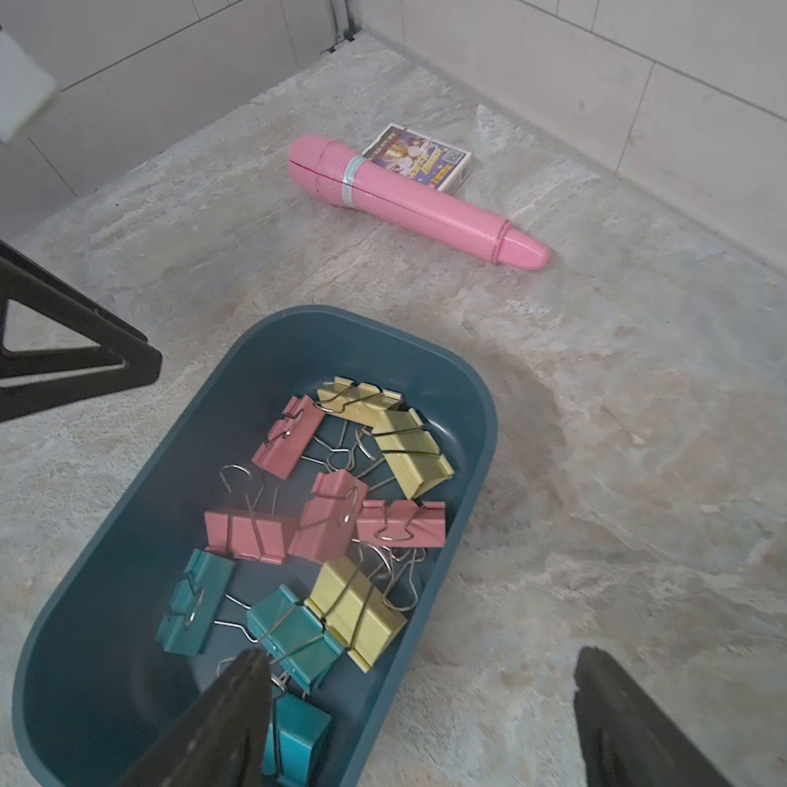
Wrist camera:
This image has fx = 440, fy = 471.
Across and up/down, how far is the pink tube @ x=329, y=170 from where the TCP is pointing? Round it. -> Left: 0.08 meters; up: 0.09 meters
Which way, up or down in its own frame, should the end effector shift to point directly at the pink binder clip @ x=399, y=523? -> Down
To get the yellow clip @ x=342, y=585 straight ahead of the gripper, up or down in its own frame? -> Down
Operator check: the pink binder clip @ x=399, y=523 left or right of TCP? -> Left
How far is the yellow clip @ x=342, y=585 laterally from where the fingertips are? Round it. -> Left: 0.04 meters
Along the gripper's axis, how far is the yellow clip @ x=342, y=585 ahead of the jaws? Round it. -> 0.11 meters
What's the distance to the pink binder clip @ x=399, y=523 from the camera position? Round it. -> 0.25 meters
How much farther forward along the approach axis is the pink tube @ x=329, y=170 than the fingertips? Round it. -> 0.35 meters
